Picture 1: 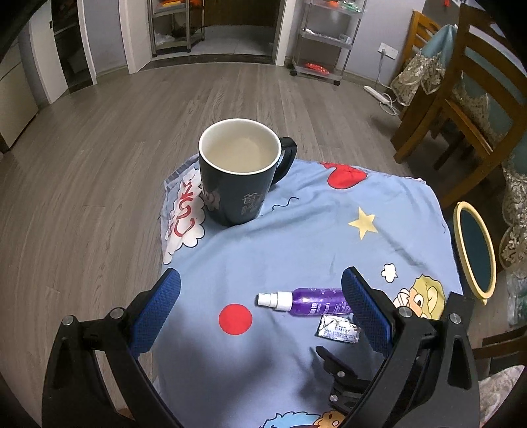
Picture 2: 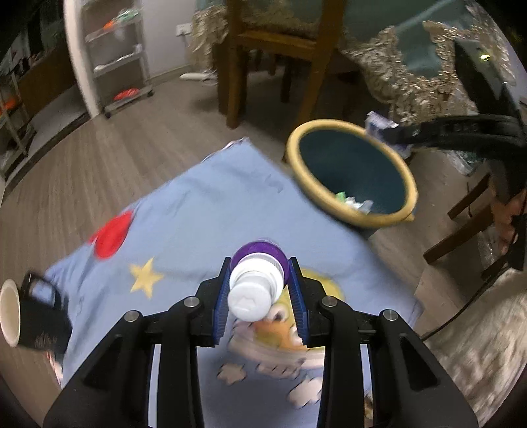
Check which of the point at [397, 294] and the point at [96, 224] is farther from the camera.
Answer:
point at [96, 224]
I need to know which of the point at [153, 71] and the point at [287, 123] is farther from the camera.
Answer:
point at [153, 71]
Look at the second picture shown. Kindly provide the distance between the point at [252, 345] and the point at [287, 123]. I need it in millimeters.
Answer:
856
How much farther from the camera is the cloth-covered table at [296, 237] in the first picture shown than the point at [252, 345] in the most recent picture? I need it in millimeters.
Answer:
72
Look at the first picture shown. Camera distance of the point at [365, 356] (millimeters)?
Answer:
193
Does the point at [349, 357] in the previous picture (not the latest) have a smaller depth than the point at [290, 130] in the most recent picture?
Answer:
Yes
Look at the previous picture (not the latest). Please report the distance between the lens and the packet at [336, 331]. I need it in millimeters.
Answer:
208
